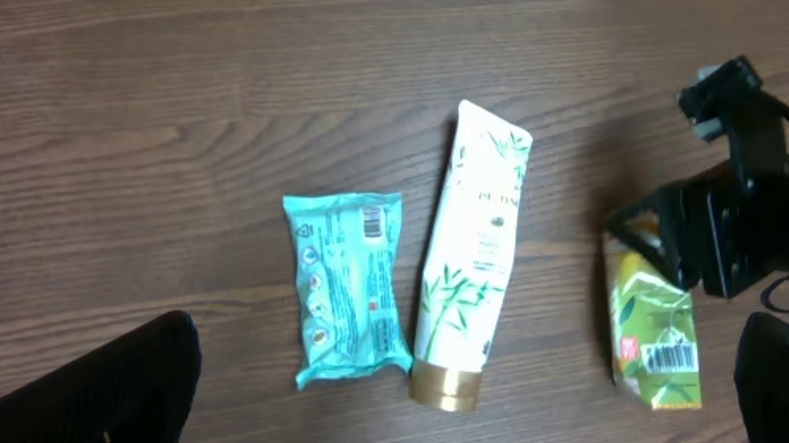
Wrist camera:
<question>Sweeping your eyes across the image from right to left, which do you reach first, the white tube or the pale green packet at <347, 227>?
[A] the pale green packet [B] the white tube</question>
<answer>[B]</answer>
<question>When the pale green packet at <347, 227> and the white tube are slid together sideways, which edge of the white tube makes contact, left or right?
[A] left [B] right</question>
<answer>[A]</answer>
